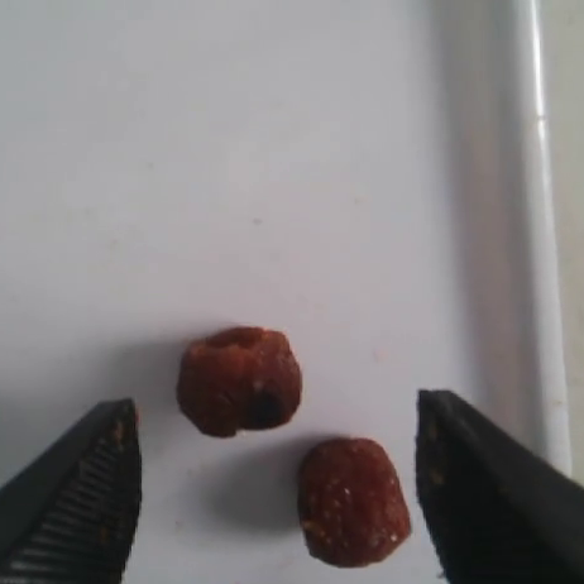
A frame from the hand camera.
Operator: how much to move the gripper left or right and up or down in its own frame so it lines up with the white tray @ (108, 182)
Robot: left 1.4 in; up 1.7 in
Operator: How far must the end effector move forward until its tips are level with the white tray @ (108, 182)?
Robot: around 1.3 in
